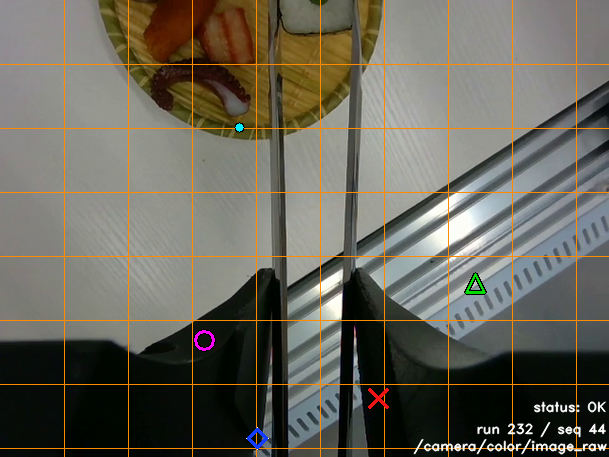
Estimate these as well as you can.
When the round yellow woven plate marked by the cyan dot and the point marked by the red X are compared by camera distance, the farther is the round yellow woven plate marked by the cyan dot.
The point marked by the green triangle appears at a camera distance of 33.8 centimetres.
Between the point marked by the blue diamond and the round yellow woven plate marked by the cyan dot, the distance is 19.8 centimetres.
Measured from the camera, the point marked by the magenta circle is 8.0 centimetres away.
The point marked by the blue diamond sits 10.6 centimetres from the camera.
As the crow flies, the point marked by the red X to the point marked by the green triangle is 28.4 centimetres.
